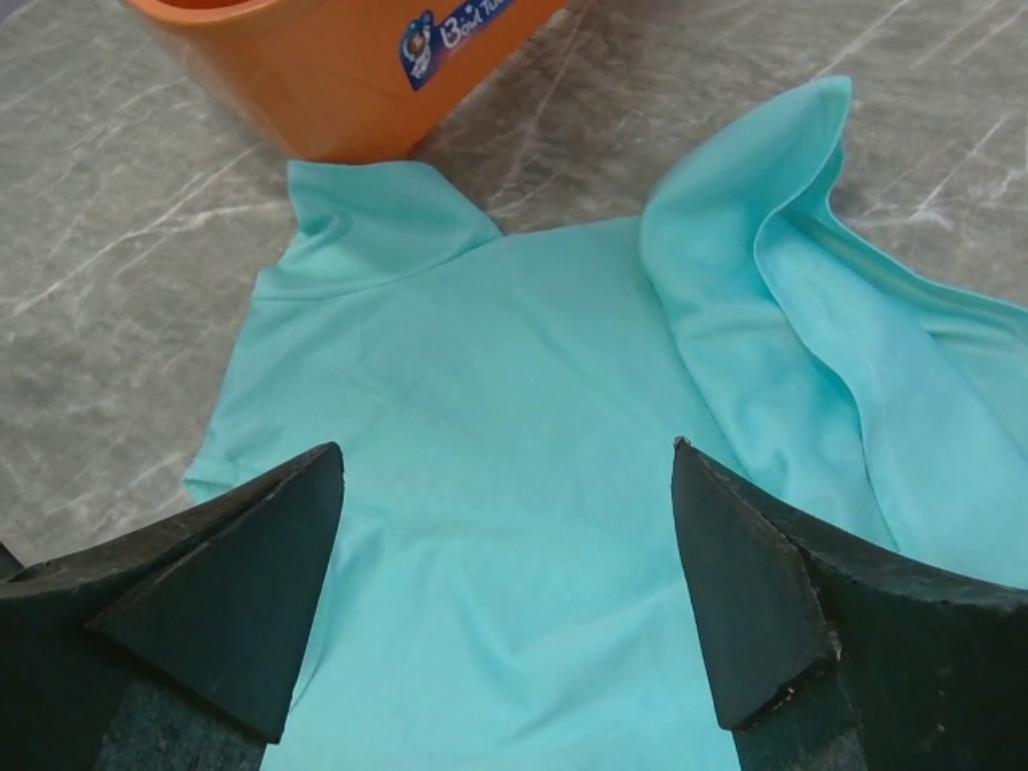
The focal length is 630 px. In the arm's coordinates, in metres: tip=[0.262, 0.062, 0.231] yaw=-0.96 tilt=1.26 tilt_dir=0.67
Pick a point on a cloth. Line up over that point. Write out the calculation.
Cloth: at (505, 384)
Spot straight below the gripper: (591, 562)
Offset right in the picture ~ -0.052 m
Offset up in the picture ~ 0.109 m
Picture right, in the arm's axes = (cos(yaw), sin(yaw)) = (cos(-0.96), sin(-0.96)) = (0.574, -0.819)
Picture up, in the arm's axes = (-sin(yaw), cos(yaw)) = (0.819, 0.574)
Move = offset right * picture right + offset up * picture up = -0.052 * (0.574, -0.819) + 0.109 * (0.819, 0.574) = (0.059, 0.105) m
Goal = tip + move = (0.262, 0.062) + (0.059, 0.105) = (0.321, 0.167) m
Distance to move = sqrt(0.059**2 + 0.105**2) = 0.120 m
Lined up before the move (within 0.02 m)? 0.120 >= 0.02, so no
